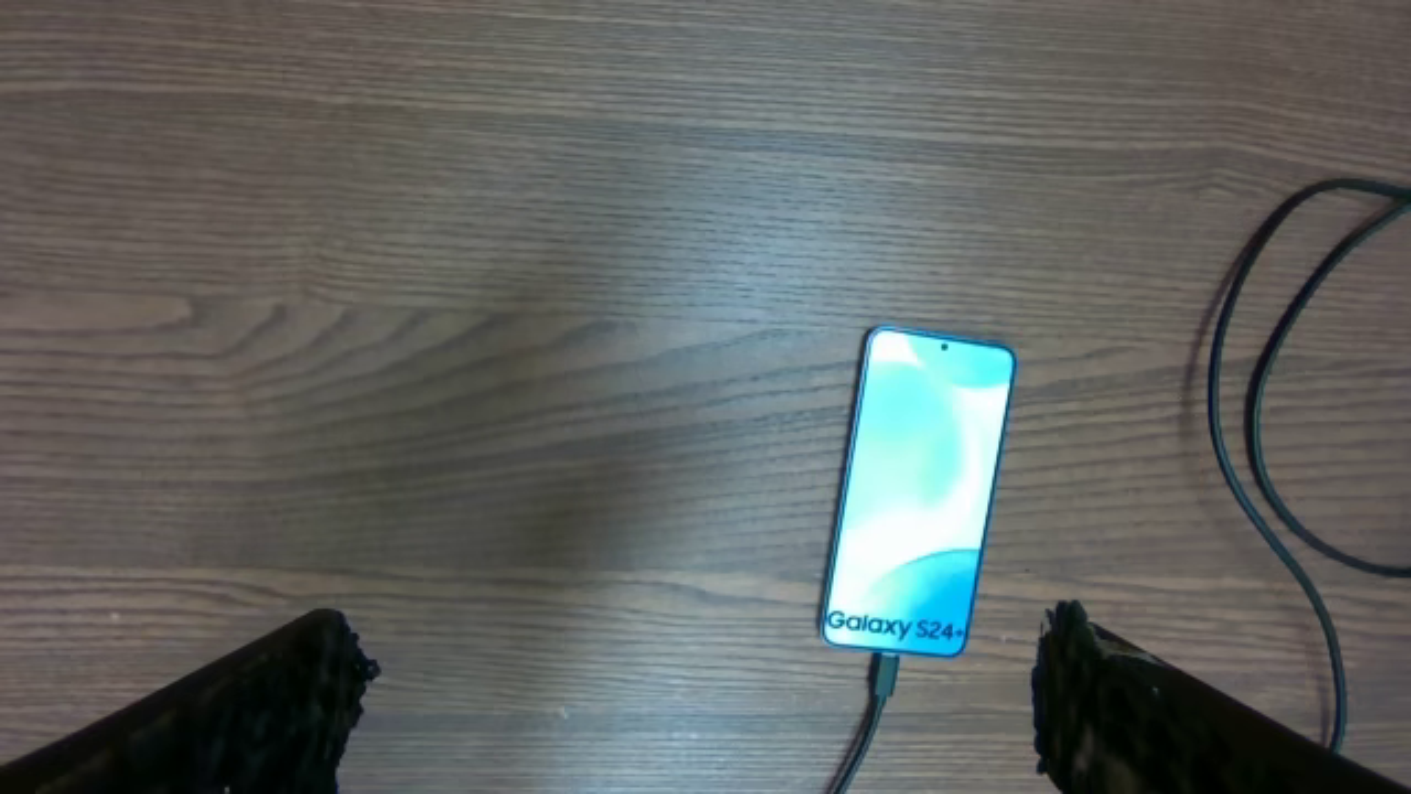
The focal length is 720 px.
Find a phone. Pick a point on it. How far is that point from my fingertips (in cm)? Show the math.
Where the fingertips would meet: at (700, 651), depth ≈ 9.5 cm
Phone: at (938, 378), depth ≈ 34.3 cm
Forward = object depth − fingertip depth = 34.3 − 9.5 = 24.8 cm
Right of the fingertips ≈ 11.1 cm
Down from the fingertips ≈ -4.3 cm
Straight-line distance = √(forward² + right² + down²) = √(24.8² + 11.1² + (-4.3)²) = 27.5 cm
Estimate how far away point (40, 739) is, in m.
0.33
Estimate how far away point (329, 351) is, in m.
0.32
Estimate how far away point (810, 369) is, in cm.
34.6
